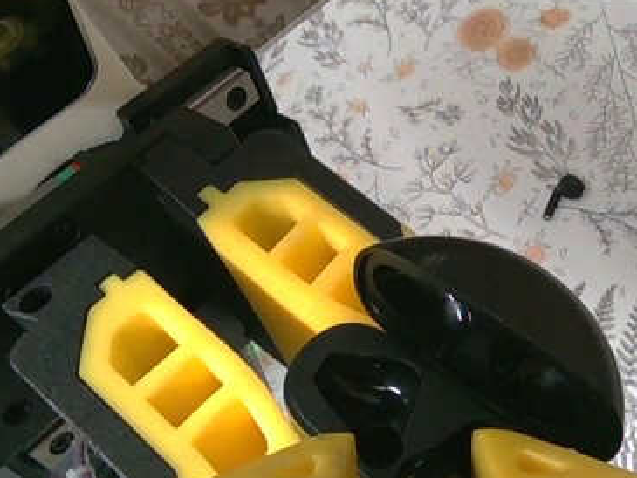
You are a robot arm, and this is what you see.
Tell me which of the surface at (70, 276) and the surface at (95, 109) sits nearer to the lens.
The surface at (70, 276)
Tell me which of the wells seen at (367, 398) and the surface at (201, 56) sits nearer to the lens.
The wells seen at (367, 398)
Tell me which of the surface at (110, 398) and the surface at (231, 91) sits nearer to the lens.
The surface at (110, 398)
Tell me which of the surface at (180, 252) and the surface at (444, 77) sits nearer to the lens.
The surface at (180, 252)
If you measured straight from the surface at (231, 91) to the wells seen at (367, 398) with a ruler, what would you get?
Around 8.7 cm
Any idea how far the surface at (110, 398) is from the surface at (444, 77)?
Around 43.4 cm
